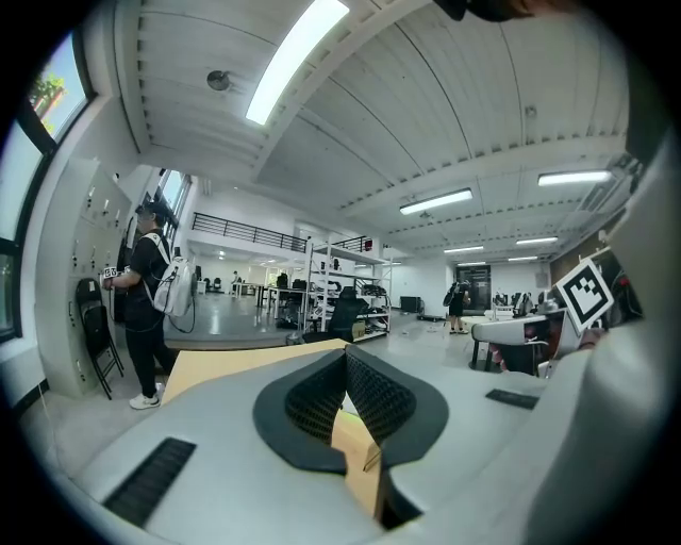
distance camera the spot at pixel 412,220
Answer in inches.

about 137.9 in

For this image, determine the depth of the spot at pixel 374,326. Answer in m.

about 3.462 m

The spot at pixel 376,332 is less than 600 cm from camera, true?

yep

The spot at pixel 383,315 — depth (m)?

about 3.517 m

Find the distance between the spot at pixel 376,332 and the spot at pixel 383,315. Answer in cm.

about 42.3 cm

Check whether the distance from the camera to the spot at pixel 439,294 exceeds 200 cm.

yep

